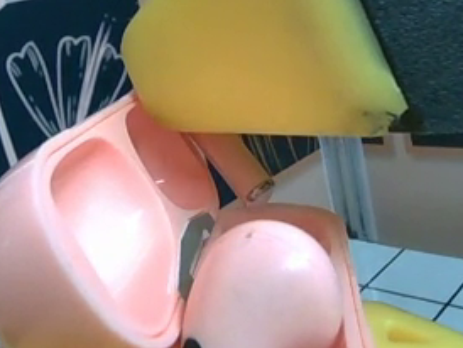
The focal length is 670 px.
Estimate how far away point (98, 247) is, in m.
0.065
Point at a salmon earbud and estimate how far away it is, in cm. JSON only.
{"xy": [262, 316], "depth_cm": 6.0}
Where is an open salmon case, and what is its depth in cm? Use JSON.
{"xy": [85, 257], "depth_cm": 5.9}
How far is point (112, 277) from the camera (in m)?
0.063
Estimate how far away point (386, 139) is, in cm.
89.5
